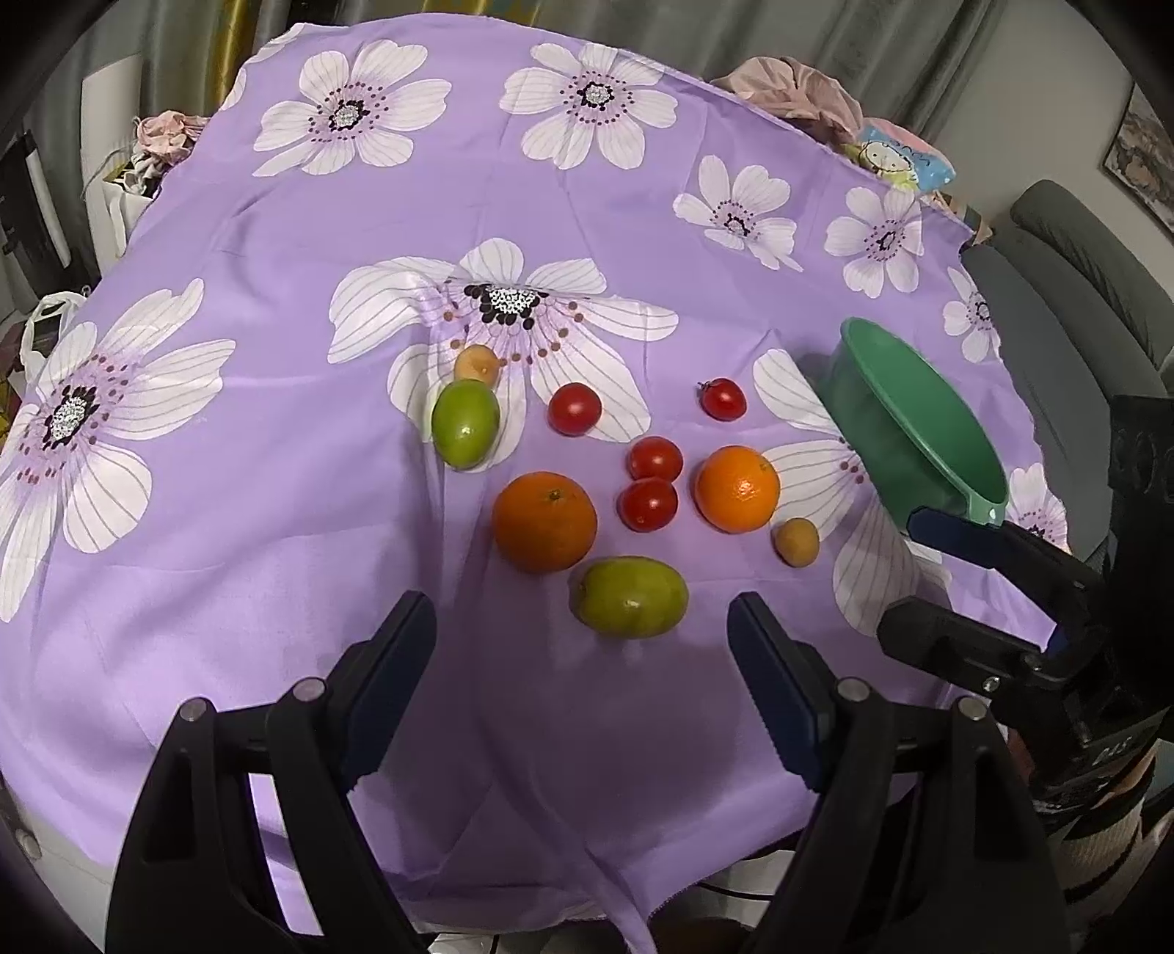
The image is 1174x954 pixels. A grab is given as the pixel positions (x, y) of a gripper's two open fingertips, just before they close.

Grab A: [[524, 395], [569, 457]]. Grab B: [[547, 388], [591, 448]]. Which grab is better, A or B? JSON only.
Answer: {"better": "B", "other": "slips"}

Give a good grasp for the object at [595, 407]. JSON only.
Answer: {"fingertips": [[531, 399], [612, 435]]}

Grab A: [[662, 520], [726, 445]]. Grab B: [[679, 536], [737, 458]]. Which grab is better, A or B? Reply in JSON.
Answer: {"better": "B", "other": "slips"}

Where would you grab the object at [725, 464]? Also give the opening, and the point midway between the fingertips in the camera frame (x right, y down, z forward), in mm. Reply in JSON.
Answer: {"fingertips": [[701, 459], [755, 545]], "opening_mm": 58, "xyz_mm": [77, 12, 241]}

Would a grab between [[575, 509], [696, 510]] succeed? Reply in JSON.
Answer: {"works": false, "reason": "blocked"}

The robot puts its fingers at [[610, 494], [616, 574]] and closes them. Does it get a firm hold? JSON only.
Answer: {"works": false, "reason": "slips"}

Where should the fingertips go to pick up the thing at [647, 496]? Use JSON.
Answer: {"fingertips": [[602, 483], [677, 545]]}

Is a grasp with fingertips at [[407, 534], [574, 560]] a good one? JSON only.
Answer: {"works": false, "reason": "finger_hits_object"}

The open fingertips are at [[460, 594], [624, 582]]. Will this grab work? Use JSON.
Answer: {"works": false, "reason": "slips"}

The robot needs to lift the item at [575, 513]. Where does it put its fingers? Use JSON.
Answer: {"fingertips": [[455, 527], [615, 545]]}

